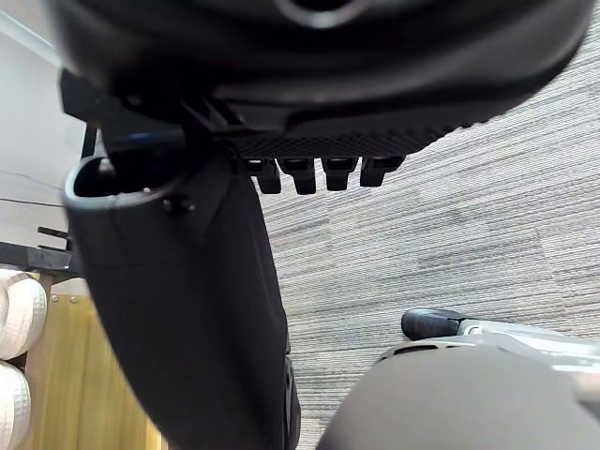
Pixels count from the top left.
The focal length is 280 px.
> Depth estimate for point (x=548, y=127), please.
0.530 meters.
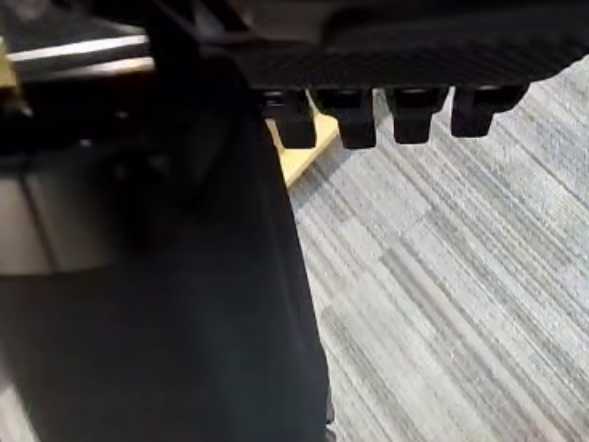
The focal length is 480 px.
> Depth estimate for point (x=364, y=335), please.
0.640 meters.
